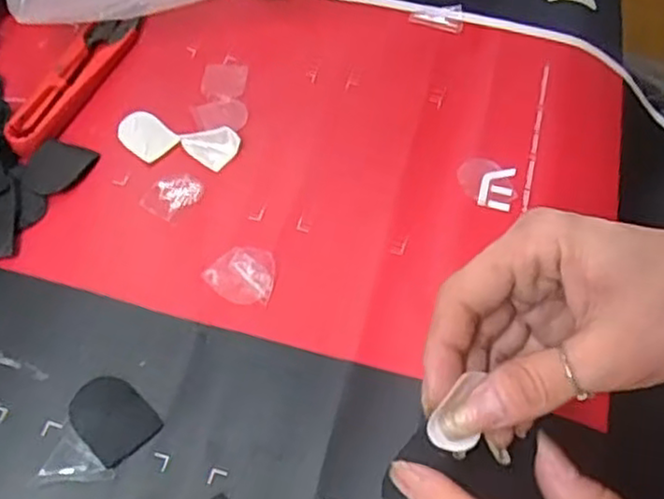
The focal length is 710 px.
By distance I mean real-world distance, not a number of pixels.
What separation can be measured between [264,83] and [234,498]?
0.22 meters

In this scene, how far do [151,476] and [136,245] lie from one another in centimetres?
10.7

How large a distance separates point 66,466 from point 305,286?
124 mm

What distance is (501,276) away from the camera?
0.823 feet

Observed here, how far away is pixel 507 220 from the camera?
34.6cm

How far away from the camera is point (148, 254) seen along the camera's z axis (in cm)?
33.1

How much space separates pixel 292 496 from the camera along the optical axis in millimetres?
279

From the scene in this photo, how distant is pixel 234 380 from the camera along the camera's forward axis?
0.30m

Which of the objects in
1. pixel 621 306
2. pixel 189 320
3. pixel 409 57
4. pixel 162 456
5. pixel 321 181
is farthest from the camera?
pixel 409 57

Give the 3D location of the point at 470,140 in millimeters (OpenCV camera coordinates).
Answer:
(72, -56, 367)

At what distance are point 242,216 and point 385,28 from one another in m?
0.15

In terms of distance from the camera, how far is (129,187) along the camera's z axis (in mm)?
350

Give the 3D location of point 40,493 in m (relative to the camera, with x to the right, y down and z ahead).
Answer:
(-0.114, 0.095, 0.277)

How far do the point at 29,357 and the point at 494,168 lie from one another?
0.24 meters

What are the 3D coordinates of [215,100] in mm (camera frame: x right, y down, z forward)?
(-62, -80, 380)

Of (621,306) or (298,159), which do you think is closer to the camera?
(621,306)

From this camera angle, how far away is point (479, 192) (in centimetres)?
35.0

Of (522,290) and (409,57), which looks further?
(409,57)

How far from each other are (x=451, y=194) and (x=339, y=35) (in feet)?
0.40

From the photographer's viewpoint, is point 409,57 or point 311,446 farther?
point 409,57

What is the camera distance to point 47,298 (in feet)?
1.04

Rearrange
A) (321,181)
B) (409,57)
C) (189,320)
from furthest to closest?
(409,57) > (321,181) > (189,320)

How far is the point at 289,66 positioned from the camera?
1.288 ft
